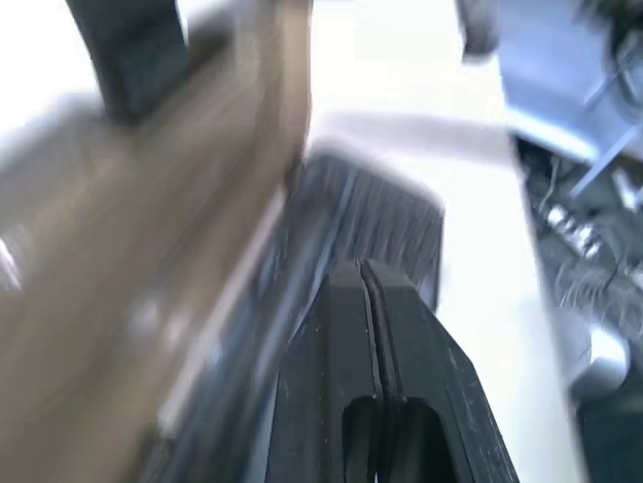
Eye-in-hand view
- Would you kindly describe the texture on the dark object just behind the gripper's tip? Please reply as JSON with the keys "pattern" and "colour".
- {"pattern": "parallel ridges or lines", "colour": "dark grey"}
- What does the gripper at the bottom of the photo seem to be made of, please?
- It seems to be made of black plastic.
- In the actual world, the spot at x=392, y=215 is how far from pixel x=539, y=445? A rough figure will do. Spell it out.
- twelve centimetres
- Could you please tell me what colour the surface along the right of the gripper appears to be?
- It appears to be a bright white surface, like a tabletop.
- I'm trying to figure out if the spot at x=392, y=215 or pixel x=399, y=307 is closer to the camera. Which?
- pixel x=399, y=307
